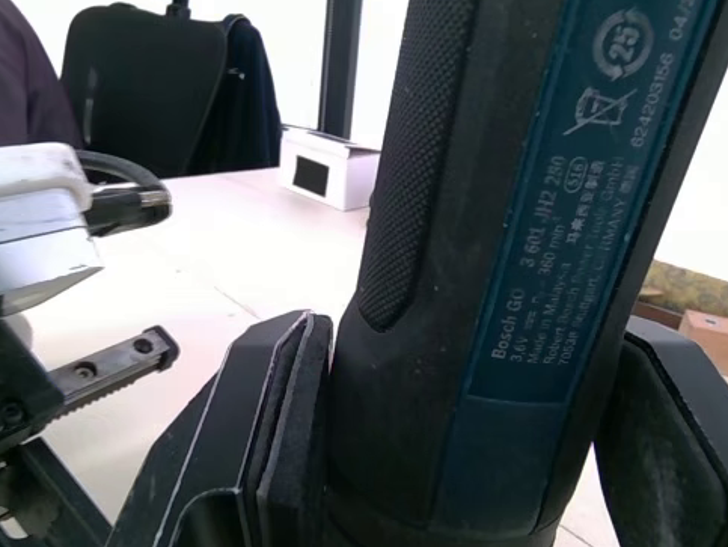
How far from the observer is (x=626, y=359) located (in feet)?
0.249

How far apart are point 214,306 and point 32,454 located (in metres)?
0.311

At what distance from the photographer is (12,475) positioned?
130 mm

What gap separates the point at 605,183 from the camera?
0.201 ft

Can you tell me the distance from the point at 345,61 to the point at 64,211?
3.076 ft

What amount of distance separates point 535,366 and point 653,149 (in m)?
0.026

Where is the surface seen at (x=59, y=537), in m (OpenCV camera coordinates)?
(-0.069, 0.060, 0.129)

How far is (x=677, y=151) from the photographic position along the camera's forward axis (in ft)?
0.208

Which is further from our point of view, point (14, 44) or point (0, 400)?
point (14, 44)

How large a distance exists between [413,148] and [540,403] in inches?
1.31

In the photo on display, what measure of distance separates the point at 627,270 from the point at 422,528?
0.041 m

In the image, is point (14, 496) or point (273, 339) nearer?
point (273, 339)

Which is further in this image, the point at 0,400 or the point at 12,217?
the point at 0,400

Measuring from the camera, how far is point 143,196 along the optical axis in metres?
0.125

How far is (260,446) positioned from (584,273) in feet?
0.130

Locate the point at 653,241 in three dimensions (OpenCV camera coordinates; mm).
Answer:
(33, -4, 66)

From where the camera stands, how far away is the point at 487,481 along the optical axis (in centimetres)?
7.3

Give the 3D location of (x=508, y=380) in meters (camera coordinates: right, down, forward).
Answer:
(0.017, 0.012, 0.067)

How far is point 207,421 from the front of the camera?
64 mm

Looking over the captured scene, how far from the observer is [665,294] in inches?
20.65

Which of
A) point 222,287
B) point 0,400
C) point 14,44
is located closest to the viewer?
point 0,400

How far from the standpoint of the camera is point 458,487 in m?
0.073

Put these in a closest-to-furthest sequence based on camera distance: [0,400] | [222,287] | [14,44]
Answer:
[0,400], [222,287], [14,44]
